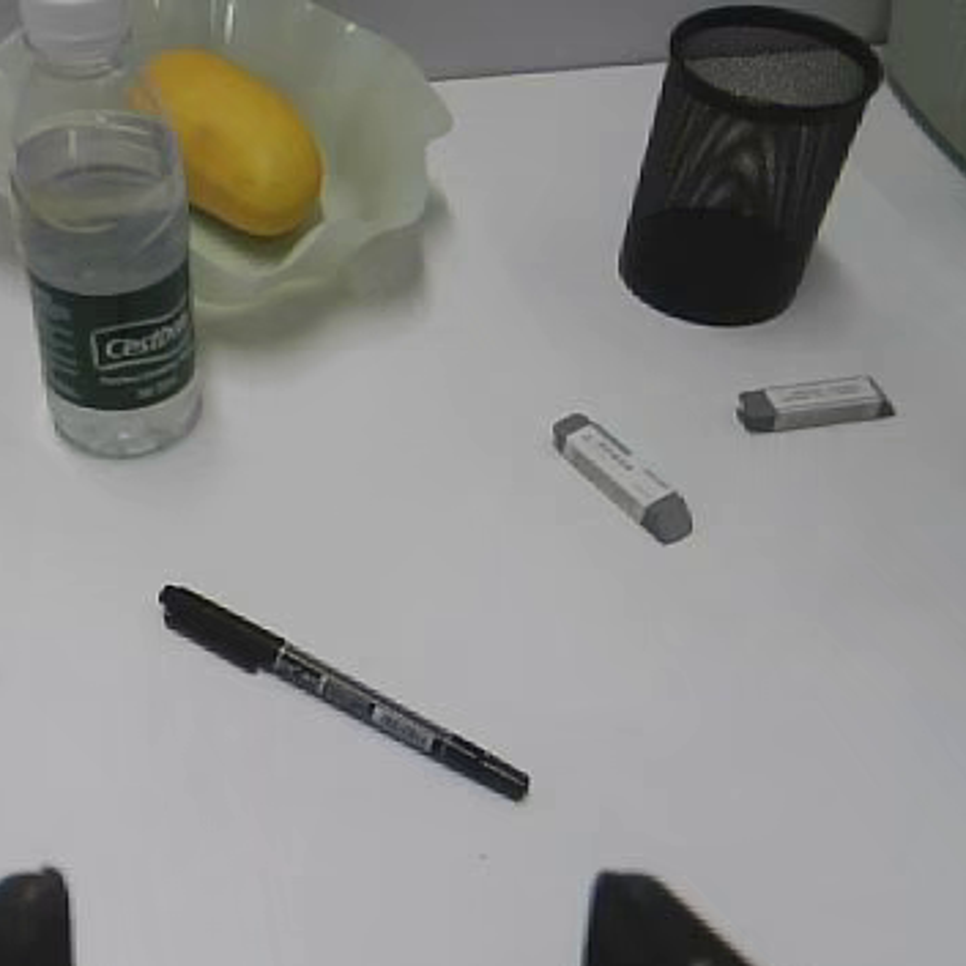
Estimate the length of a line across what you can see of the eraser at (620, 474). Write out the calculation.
Actual size ≈ 6.5 cm
Edges: (560, 422), (686, 532)
Apparent size = √((686 − 560)² + (532 − 422)²) = 167 px
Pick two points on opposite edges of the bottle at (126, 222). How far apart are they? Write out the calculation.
Actual size ≈ 5.8 cm
Edges: (17, 235), (188, 216)
Apparent size = √((188 − 17)² + (235 − 216)²) = 172 px
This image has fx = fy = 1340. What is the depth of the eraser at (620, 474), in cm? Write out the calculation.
Depth = focal length × actual size ÷ apparent size = 1340 × 6.5 ÷ 167 = 52.2 cm
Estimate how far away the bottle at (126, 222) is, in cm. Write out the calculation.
Depth = focal length × actual size ÷ apparent size = 1340 × 5.8 ÷ 172 = 45.2 cm
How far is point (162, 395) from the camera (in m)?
0.50
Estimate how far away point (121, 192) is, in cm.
43.8
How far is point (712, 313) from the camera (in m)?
0.57
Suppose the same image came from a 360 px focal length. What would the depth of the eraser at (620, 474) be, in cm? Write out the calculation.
Depth = focal length × actual size ÷ apparent size = 360 × 6.5 ÷ 167 = 14.0 cm
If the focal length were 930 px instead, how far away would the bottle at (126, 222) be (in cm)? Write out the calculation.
Depth = focal length × actual size ÷ apparent size = 930 × 5.8 ÷ 172 = 31.4 cm
